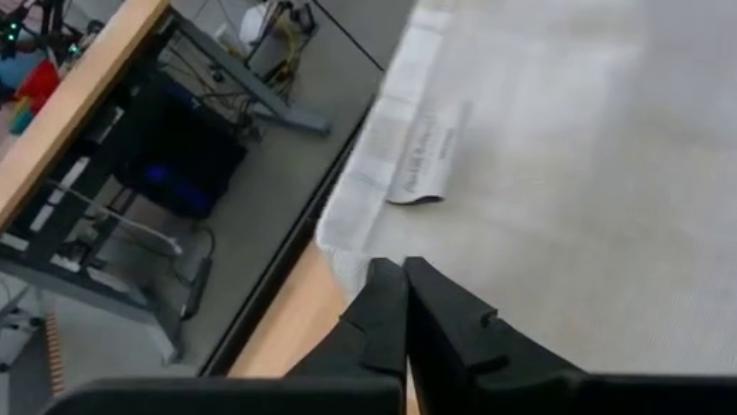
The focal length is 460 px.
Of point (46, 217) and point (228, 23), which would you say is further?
point (228, 23)

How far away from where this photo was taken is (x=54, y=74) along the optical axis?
8.121 feet

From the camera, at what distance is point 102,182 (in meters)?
2.484

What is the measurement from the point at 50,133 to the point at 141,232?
1.196 meters

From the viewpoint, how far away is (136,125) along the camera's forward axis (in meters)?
2.409

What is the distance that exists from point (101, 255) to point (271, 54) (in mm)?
1855

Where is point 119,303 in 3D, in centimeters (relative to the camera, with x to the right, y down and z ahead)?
(-134.3, 52.0, 242.9)

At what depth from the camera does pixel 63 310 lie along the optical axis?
3.247 m

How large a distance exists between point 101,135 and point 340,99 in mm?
1318

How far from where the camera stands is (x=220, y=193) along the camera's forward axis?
2.711 m

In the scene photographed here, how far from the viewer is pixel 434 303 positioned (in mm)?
80

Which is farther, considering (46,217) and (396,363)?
(46,217)

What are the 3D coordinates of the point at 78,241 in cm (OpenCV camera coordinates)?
(-190.1, 22.3, 293.9)

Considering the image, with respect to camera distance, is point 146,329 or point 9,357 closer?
point 146,329

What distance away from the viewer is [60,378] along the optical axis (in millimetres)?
2737

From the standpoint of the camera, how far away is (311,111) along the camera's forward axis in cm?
257.9

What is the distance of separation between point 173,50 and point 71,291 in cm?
150.5

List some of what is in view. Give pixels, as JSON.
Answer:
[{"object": "small label", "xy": [417, 159]}]
